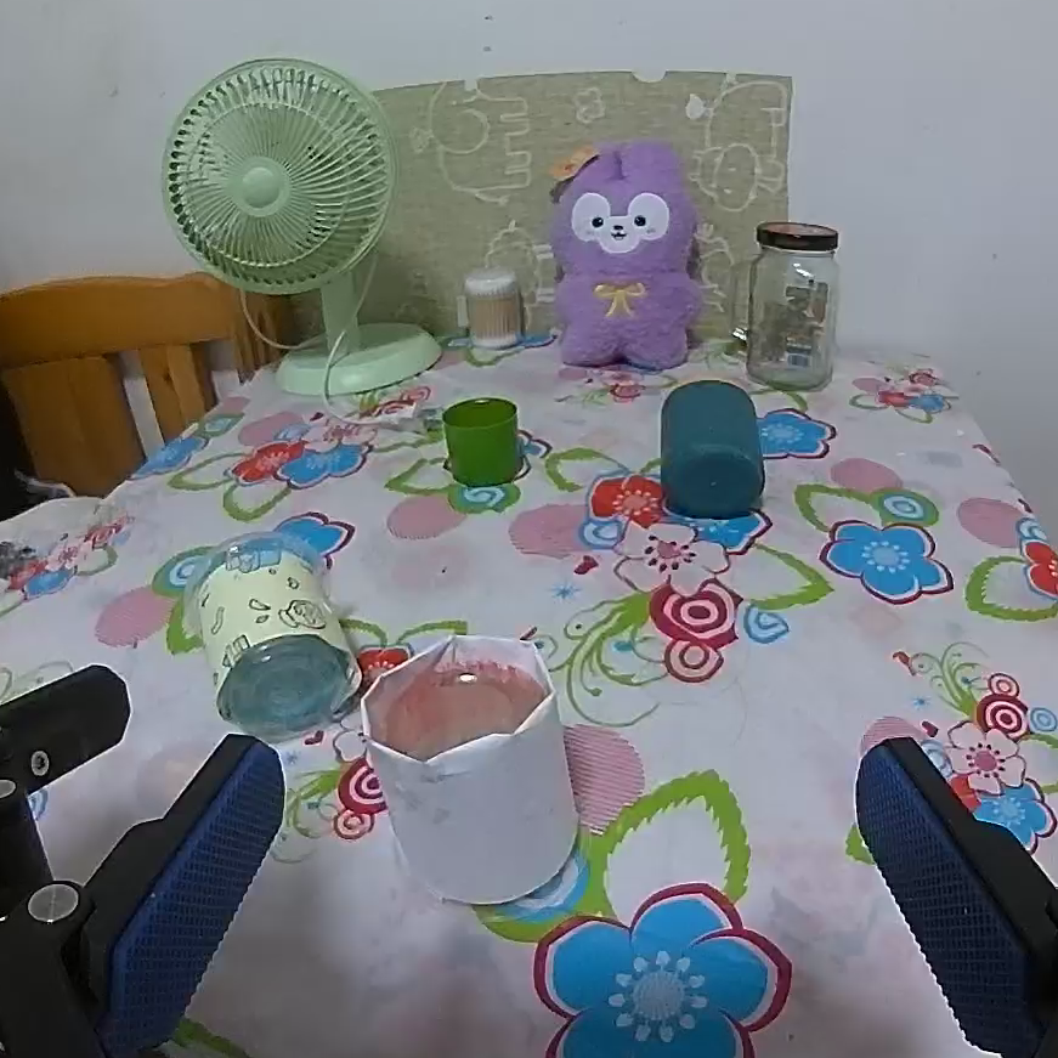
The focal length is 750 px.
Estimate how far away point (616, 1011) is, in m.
0.210
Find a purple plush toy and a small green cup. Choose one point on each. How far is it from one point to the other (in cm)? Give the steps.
Purple plush toy: at (623, 216), depth ~ 64.6 cm
Small green cup: at (482, 430), depth ~ 49.2 cm
Offset across the image ~ 25.0 cm
Depth offset = 64.6 - 49.2 = 15.4 cm
Distance = sqrt(offset across the image**2 + depth offset**2) = sqrt(25.0**2 + 15.4**2) = 29.4 cm
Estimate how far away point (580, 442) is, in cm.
56.3
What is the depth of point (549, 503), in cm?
48.7
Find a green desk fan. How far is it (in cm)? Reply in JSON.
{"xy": [279, 151], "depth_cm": 52.3}
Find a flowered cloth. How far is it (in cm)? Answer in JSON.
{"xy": [711, 1017], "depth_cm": 20.5}
